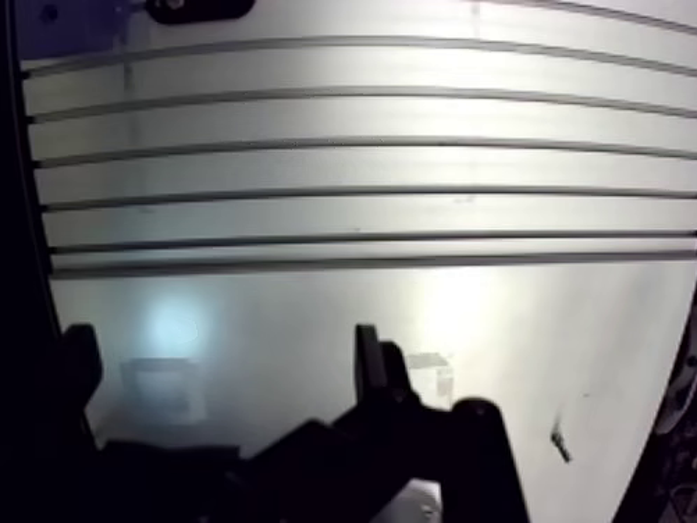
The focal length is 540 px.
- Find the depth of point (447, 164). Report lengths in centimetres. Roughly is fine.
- Maybe 53 centimetres.
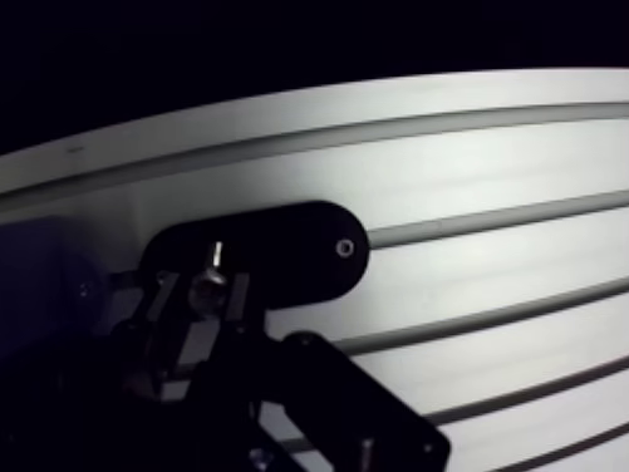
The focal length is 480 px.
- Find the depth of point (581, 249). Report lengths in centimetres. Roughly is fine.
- Maybe 23 centimetres.
